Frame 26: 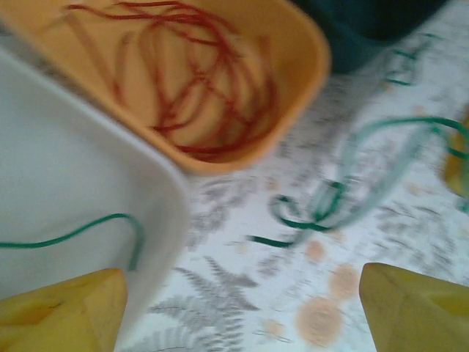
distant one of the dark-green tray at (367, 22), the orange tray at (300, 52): the dark-green tray
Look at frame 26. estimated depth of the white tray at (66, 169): 23.3 centimeters
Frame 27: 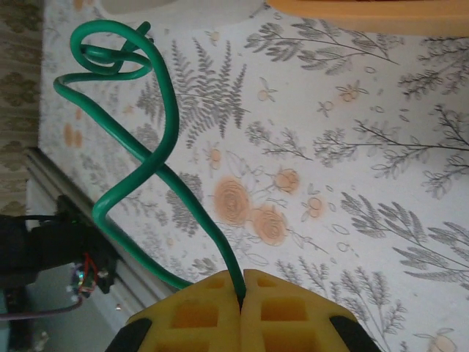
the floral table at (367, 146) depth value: 16.8 centimeters
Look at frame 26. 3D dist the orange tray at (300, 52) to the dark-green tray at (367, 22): 14.2 centimeters
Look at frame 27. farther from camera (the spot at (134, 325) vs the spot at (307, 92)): the spot at (307, 92)
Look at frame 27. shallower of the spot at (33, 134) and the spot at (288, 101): the spot at (288, 101)
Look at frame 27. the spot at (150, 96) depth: 30.5 centimeters
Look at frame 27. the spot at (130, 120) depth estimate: 33.5 centimeters
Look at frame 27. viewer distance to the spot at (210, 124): 25.0 centimeters
